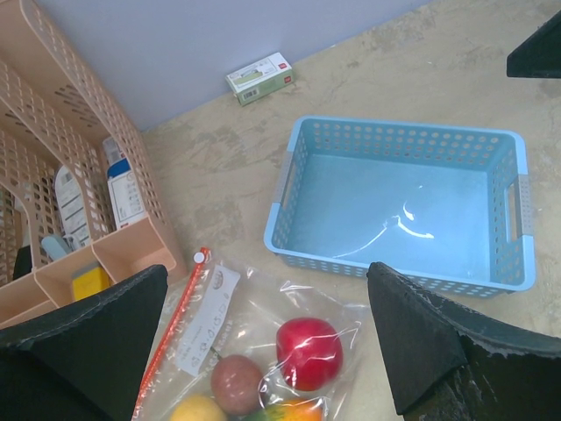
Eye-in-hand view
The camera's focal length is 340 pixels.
The red pepper at (308, 353), left or right of the fingertips, and how much? Give it in centimeters.
Answer: 3.4 centimeters to the right
How far is the red pepper at (308, 353) in front of your fingers, counting only the direction they point? Give it in centimeters.
Answer: 5.1 centimeters
left shift needed to align gripper with the maroon ball at (235, 383)? Return a boolean.
Answer: True
The maroon ball at (235, 383) — depth? Give it in centimeters.
Answer: 37.8 centimeters
